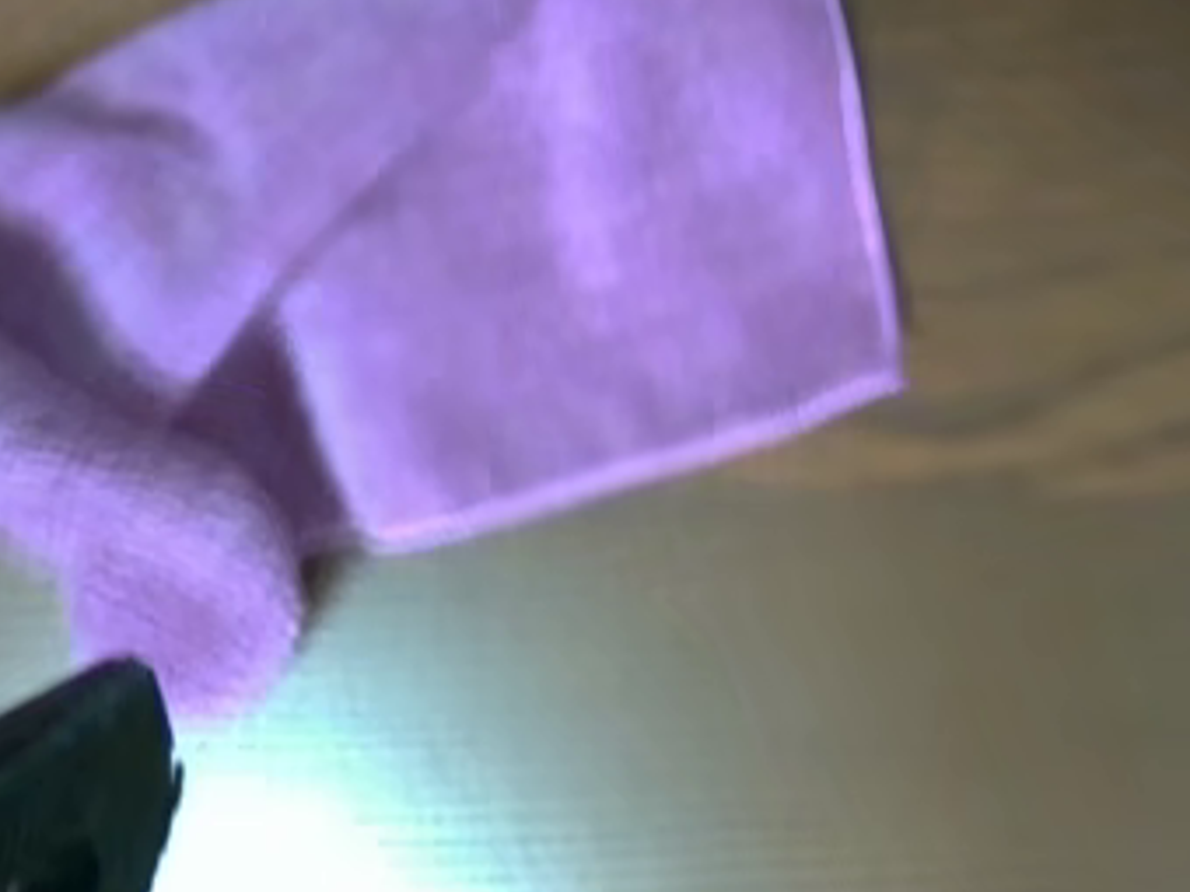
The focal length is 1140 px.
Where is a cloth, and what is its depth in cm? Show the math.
Position in the image: (400, 264)
Edge pixels: (146, 32), (372, 552)
Size in the image = sqrt((372 - 146)^2 + (552 - 32)^2) = 567 px
Physical size: about 13.5 cm
Depth = focal length * physical size / size in the image = 1140 * 13.5 / 567 = 27.1 cm
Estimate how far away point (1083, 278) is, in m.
0.293
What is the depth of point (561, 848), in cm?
28.6
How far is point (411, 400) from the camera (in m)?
0.276
